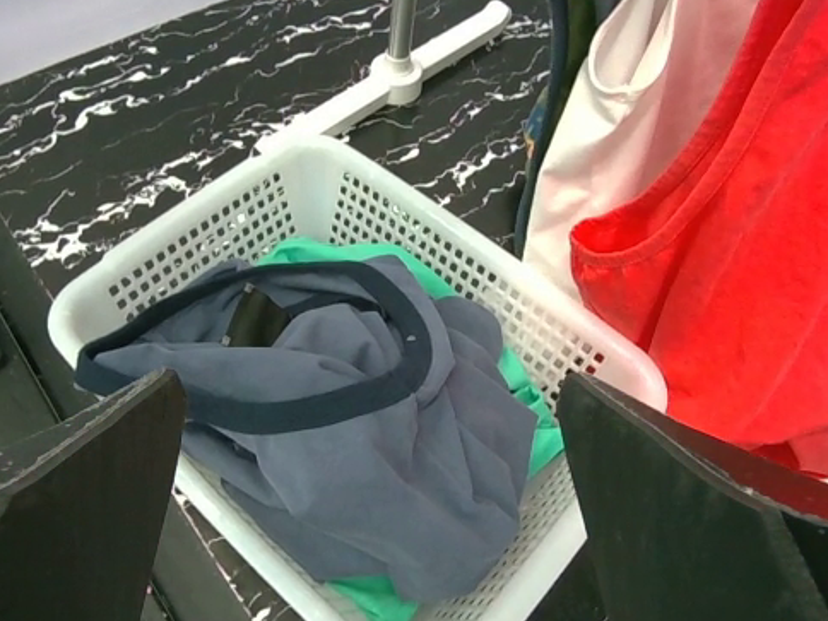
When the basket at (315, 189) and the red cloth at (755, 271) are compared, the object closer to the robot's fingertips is the red cloth.
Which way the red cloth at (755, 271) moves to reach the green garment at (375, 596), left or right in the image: left.
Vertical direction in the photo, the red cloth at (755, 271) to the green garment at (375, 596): down.
